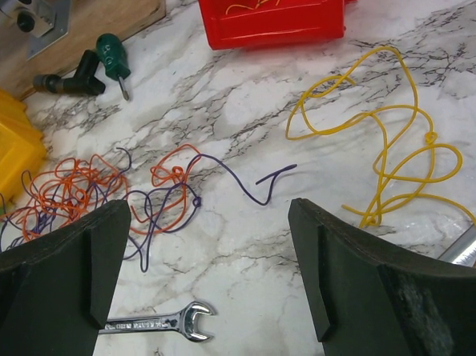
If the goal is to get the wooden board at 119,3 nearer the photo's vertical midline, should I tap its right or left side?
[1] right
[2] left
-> 2
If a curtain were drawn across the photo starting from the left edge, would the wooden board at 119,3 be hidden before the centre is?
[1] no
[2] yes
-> 2
